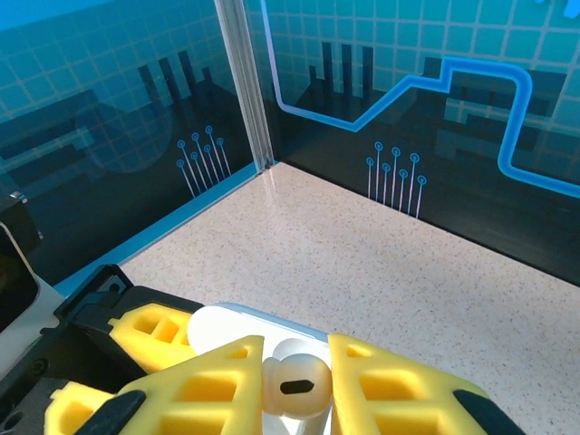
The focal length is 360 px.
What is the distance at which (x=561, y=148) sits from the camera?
443 mm

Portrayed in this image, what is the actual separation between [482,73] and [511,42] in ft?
0.159

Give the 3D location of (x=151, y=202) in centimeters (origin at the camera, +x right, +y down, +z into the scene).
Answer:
(-30.4, -4.1, 77.2)

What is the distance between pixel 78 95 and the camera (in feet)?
1.963

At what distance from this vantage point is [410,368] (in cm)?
7.0

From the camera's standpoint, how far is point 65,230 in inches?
26.26

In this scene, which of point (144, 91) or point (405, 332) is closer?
point (405, 332)

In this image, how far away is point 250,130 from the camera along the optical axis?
2.860 ft

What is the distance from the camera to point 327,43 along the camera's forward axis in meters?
0.615

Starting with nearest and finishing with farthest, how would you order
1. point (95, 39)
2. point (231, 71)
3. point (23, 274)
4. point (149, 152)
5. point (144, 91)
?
1. point (23, 274)
2. point (95, 39)
3. point (144, 91)
4. point (149, 152)
5. point (231, 71)

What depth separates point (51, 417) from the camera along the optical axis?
0.115 metres

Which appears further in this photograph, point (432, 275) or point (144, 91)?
point (144, 91)

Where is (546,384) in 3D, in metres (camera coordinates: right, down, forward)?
(0.310, 0.199, 0.427)

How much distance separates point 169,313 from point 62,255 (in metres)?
0.660

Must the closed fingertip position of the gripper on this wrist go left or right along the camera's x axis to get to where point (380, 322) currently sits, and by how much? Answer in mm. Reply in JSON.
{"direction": "right", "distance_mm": 130}

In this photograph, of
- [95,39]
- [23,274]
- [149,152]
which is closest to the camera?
[23,274]

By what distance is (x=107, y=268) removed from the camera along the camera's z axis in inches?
7.12

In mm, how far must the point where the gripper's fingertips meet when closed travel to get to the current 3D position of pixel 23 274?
109

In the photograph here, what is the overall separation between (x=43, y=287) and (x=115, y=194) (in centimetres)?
60.6

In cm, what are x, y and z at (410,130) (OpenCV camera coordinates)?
(19.9, -15.0, 58.8)

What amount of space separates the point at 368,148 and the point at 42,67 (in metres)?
0.562

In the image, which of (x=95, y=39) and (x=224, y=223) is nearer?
(x=95, y=39)

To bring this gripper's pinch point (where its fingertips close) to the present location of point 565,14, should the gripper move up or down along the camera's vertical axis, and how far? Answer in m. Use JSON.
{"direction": "up", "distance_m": 0.255}

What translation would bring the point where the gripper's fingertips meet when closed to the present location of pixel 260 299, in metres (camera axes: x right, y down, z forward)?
(-0.052, 0.094, 0.491)

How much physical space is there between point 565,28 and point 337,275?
16.97 inches

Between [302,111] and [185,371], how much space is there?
737 mm

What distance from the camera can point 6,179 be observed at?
22.54 inches
